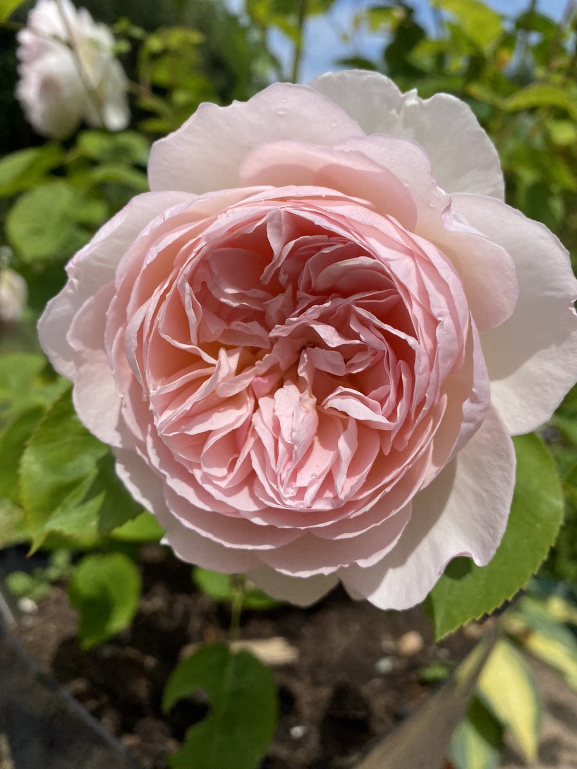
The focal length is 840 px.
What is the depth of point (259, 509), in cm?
15.7
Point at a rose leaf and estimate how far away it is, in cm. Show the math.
Location: (70, 479)
Edge pixels: (49, 408), (88, 533)
Apparent size = sqrt((88 - 49)^2 + (533 - 408)^2) = 131 px
True size ≈ 2.9 cm
Distance = focal length * true size / apparent size = 840 * 2.9 / 131 = 18.6 cm
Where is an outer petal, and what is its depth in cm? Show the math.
Location: (241, 135)
Edge pixels: (149, 169), (334, 104)
Apparent size = sqrt((334 - 149)^2 + (169 - 104)^2) = 196 px
True size ≈ 3.6 cm
Distance = focal length * true size / apparent size = 840 * 3.6 / 196 = 15.4 cm
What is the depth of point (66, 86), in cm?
35.4
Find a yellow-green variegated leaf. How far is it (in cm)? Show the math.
Location: (512, 696)
Edge pixels: (495, 646), (532, 760)
Apparent size = sqrt((532 - 495)^2 + (760 - 646)^2) = 120 px
True size ≈ 4.9 cm
Distance = focal length * true size / apparent size = 840 * 4.9 / 120 = 34.3 cm
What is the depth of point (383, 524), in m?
0.156
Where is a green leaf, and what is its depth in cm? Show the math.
Location: (513, 548)
Edge pixels: (438, 639), (553, 464)
Apparent size = sqrt((553 - 438)^2 + (639 - 464)^2) = 209 px
True size ≈ 4.3 cm
Distance = focal length * true size / apparent size = 840 * 4.3 / 209 = 17.3 cm
